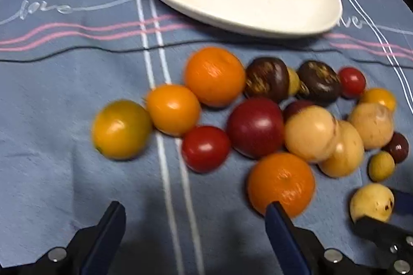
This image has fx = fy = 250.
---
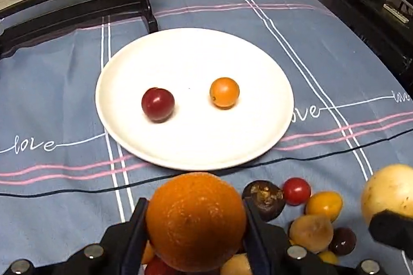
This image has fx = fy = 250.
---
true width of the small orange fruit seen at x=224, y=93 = 0.037 meters
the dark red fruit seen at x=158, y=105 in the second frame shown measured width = 0.039 meters
